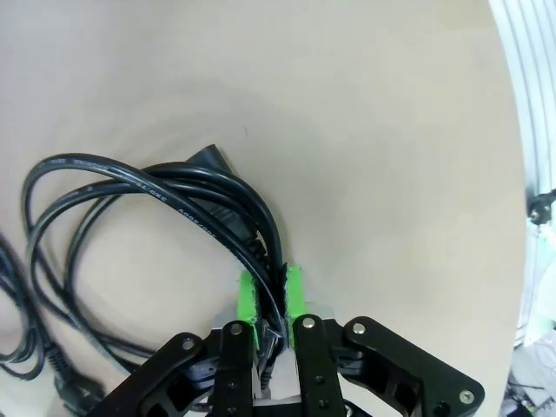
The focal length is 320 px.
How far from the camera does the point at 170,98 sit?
13.7 centimetres

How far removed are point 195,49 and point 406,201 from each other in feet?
0.433

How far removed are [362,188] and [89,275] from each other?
0.546ft

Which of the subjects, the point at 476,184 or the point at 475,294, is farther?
the point at 475,294

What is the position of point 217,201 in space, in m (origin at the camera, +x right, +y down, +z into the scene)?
(-0.028, -0.005, 0.139)

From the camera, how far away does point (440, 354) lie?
0.205m

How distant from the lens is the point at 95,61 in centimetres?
12.6

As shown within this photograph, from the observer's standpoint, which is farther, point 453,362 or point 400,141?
point 453,362

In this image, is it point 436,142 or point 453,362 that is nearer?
point 436,142

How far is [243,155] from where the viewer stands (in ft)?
0.487

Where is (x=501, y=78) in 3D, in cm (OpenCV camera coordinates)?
(13.0, -7.9, 14.0)

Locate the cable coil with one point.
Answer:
[188,187]

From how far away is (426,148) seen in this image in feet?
0.499

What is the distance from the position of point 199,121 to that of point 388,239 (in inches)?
4.62

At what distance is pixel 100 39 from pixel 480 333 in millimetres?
319

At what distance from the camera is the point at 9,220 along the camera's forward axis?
150 millimetres

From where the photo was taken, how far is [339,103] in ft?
0.469

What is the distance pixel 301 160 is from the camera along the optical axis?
15.1 centimetres
